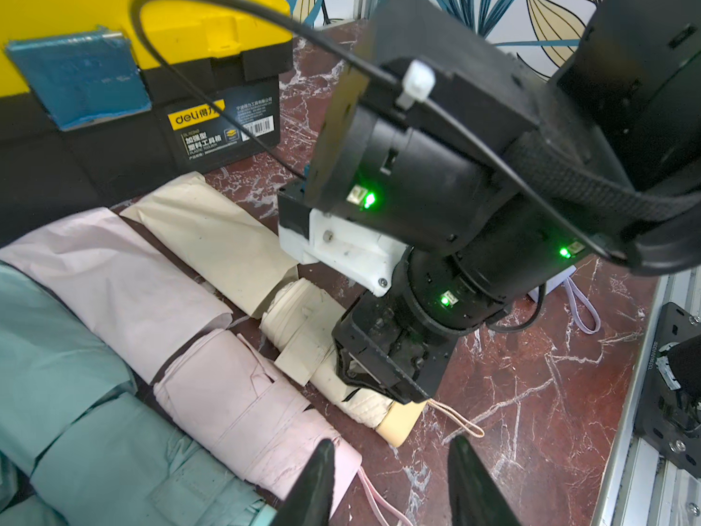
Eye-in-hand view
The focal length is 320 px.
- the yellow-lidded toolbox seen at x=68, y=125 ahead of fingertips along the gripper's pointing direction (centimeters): 20
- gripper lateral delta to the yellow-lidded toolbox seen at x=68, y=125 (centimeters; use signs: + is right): -25
